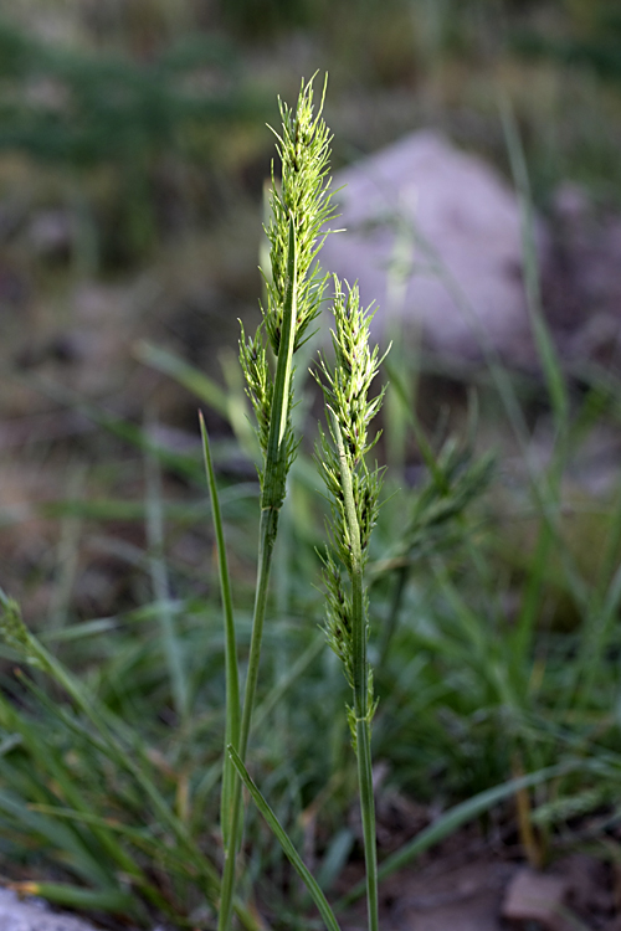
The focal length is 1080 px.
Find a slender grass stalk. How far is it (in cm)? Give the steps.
Position in the image: (229, 641)
Opposite edges: (199, 413), (229, 842)
Size in the image = √((229 - 199)² + (842 - 413)²) = 430 px
Real size ≈ 10.0 cm
Distance from the camera = focal length × real size / size in the image = 1080 × 10.0 / 430 = 25.1 cm
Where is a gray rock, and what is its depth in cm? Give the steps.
Position in the image: (434, 245)
Opposite edges: (367, 158), (521, 359)
Size in the image = √((521 - 367)² + (359 - 158)²) = 253 px
Real size ≈ 19.0 cm
Distance from the camera = focal length × real size / size in the image = 1080 × 19.0 / 253 = 81.1 cm
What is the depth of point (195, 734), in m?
0.354
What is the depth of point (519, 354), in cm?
74.9
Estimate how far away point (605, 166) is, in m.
1.019
